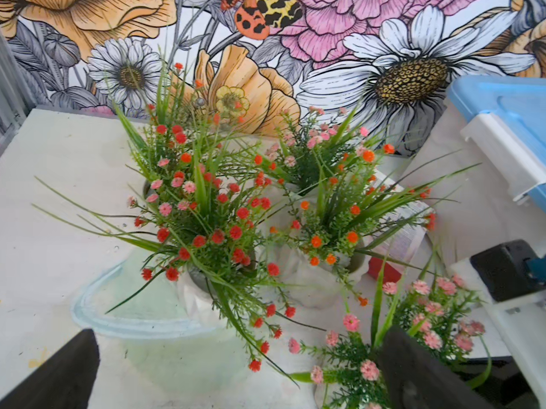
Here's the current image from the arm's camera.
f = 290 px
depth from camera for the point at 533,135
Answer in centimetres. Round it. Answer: 36 centimetres.
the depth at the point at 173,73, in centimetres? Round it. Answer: 43 centimetres.
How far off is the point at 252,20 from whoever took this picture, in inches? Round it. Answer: 15 inches.
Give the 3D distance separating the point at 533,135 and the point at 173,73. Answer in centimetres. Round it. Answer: 48 centimetres.
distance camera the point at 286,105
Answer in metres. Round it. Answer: 0.49 metres.
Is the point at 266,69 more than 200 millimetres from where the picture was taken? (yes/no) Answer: Yes.
